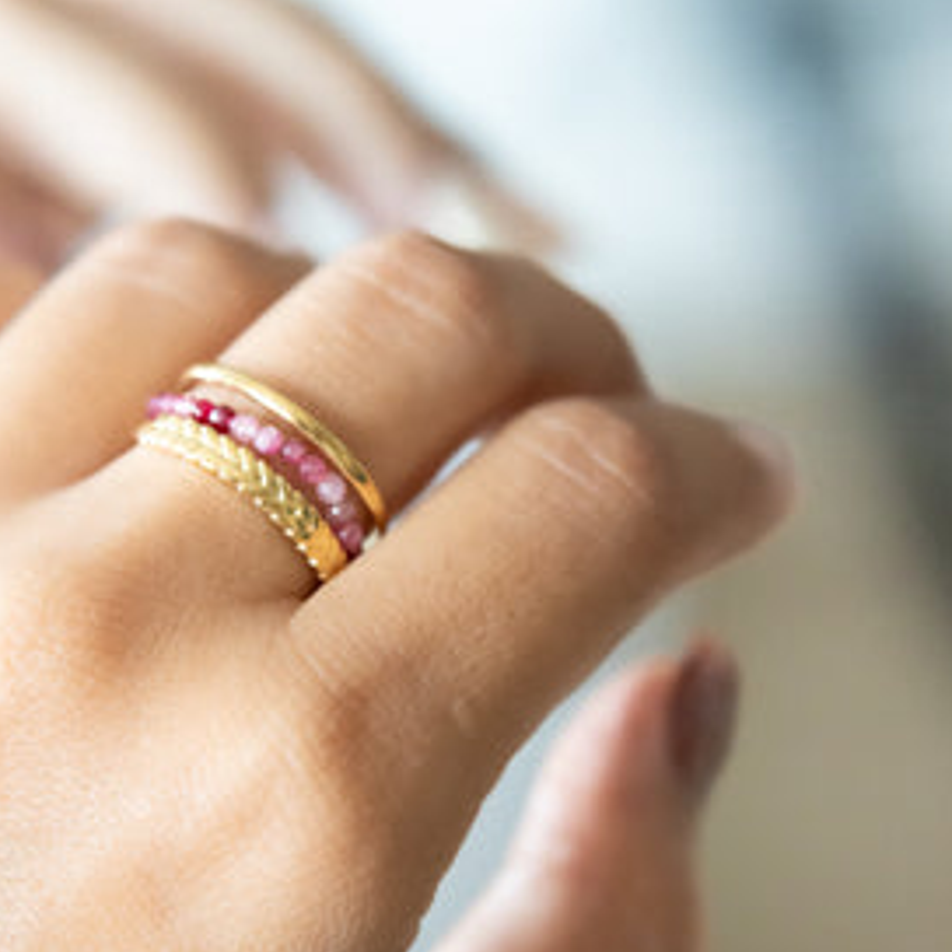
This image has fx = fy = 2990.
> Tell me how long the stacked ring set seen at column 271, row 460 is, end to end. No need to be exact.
around 2 centimetres
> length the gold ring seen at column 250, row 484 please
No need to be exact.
Somewhere around 2 centimetres.
